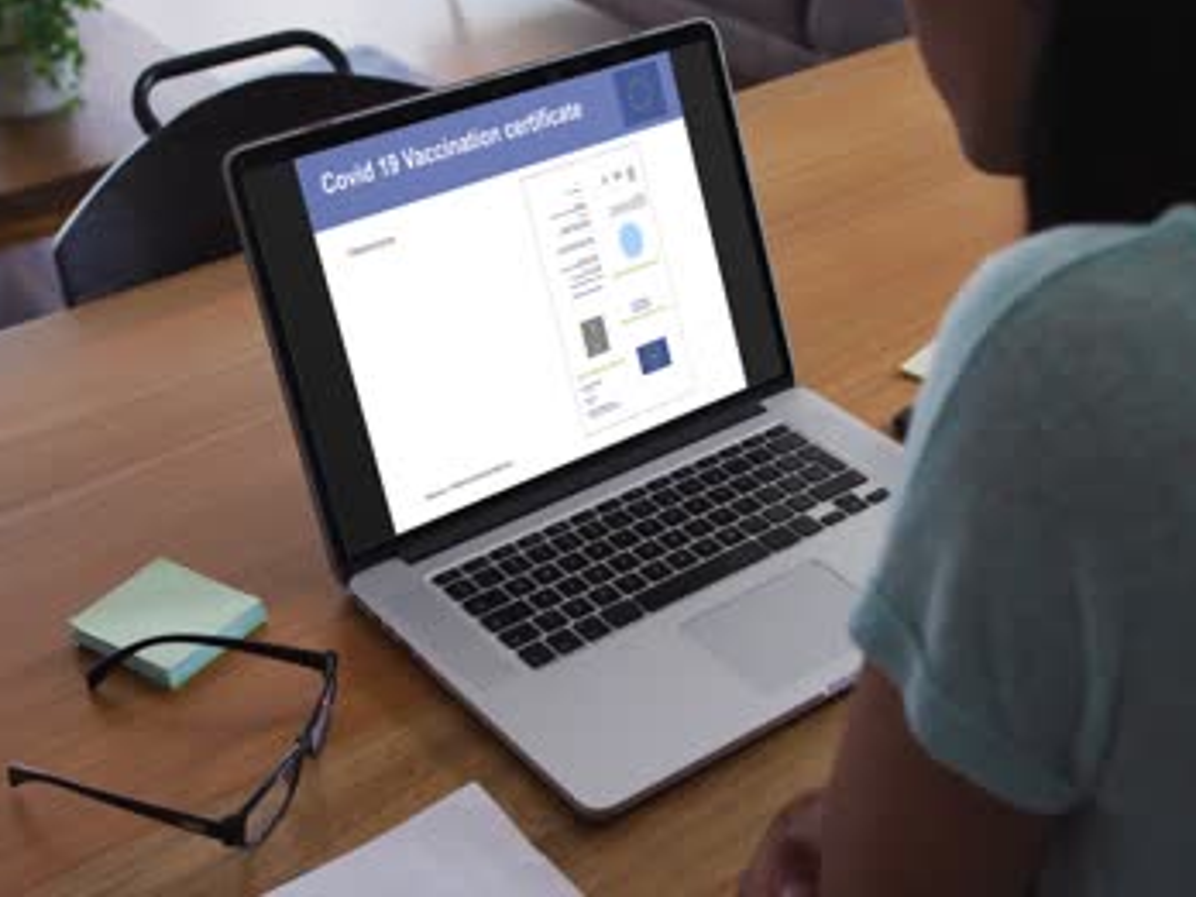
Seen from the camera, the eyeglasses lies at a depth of 1.17 m.
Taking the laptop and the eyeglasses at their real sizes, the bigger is the laptop.
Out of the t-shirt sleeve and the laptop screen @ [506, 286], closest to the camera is the t-shirt sleeve.
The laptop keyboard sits 1.30 m from the camera.
